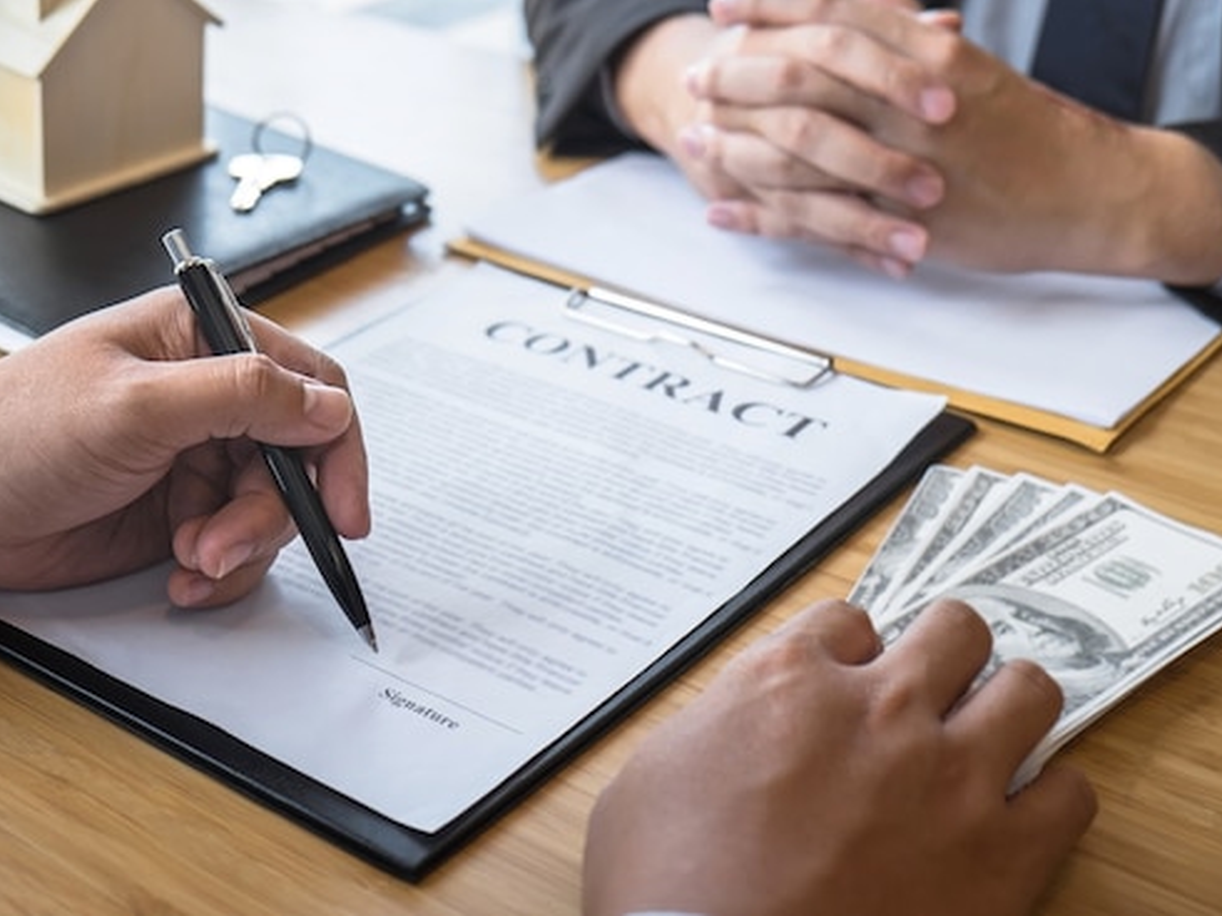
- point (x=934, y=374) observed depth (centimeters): 106
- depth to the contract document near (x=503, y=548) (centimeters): 92
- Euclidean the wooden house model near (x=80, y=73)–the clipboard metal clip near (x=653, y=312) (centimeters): 25
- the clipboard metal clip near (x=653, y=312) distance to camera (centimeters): 109
